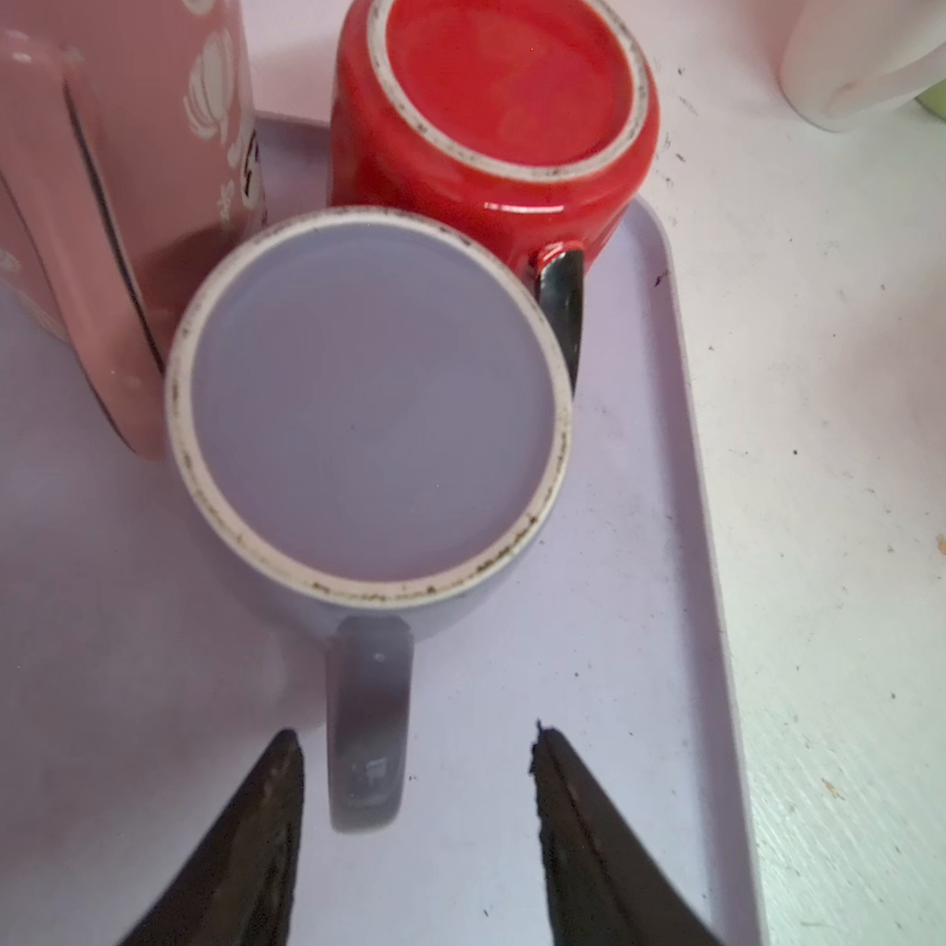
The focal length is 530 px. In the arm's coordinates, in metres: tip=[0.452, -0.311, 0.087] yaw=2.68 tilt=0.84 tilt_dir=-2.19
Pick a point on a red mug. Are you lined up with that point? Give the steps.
Red mug: at (501, 89)
Going straight down, the gripper lands at: (405, 762)
Error right in the picture ≈ 0.017 m
Error up in the picture ≈ 0.137 m
Picture right, in the arm's axes = (cos(yaw), sin(yaw)) = (cos(2.68), sin(2.68)) = (-0.895, 0.445)
Picture up, in the arm's axes = (-sin(yaw), cos(yaw)) = (-0.445, -0.895)
Move = error right × picture right + error up × picture up = 0.017 × (-0.895, 0.445) + 0.137 × (-0.445, -0.895) = (-0.076, -0.115) m
Goal = tip + move = (0.452, -0.311) + (-0.076, -0.115) = (0.376, -0.426) m
Distance to move = √((-0.076)² + (-0.115)²) = 0.138 m
Lined up (within 0.02 m)? 0.138 ≥ 0.02, so no
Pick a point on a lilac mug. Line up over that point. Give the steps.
Lilac mug: at (369, 392)
Going straight down, the gripper lands at: (405, 762)
Error right in the picture ≈ -0.012 m
Error up in the picture ≈ 0.061 m
Picture right, in the arm's axes = (cos(yaw), sin(yaw)) = (cos(2.68), sin(2.68)) = (-0.895, 0.445)
Picture up, in the arm's axes = (-sin(yaw), cos(yaw)) = (-0.445, -0.895)
Move = error right × picture right + error up × picture up = -0.012 × (-0.895, 0.445) + 0.061 × (-0.445, -0.895) = (-0.016, -0.060) m
Goal = tip + move = (0.452, -0.311) + (-0.016, -0.060) = (0.436, -0.371) m
Distance to move = √((-0.016)² + (-0.060)²) = 0.062 m
Lined up already (within 0.02 m)? 0.062 ≥ 0.02, so no
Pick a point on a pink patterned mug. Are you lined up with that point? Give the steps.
Pink patterned mug: at (83, 164)
Going straight down, the gripper lands at: (405, 762)
Error right in the picture ≈ -0.066 m
Error up in the picture ≈ 0.099 m
Picture right, in the arm's axes = (cos(yaw), sin(yaw)) = (cos(2.68), sin(2.68)) = (-0.895, 0.445)
Picture up, in the arm's axes = (-sin(yaw), cos(yaw)) = (-0.445, -0.895)
Move = error right × picture right + error up × picture up = -0.066 × (-0.895, 0.445) + 0.099 × (-0.445, -0.895) = (0.015, -0.118) m
Goal = tip + move = (0.452, -0.311) + (0.015, -0.118) = (0.467, -0.429) m
Distance to move = √(0.015² + (-0.118)²) = 0.119 m
Lined up (within 0.02 m)? 0.119 ≥ 0.02, so no
